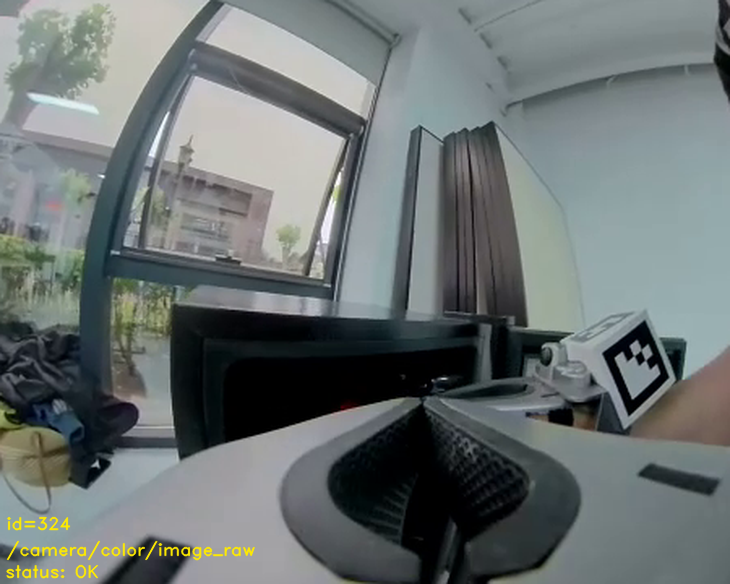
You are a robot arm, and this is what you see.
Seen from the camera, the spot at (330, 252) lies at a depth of 106.0cm.
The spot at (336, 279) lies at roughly 105.2cm from the camera.
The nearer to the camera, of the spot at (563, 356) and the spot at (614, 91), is the spot at (563, 356).
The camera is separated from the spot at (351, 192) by 106.1cm.
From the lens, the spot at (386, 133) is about 91.9cm away.
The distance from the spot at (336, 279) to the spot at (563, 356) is 94.4cm.
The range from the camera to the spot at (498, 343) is 28.5cm.
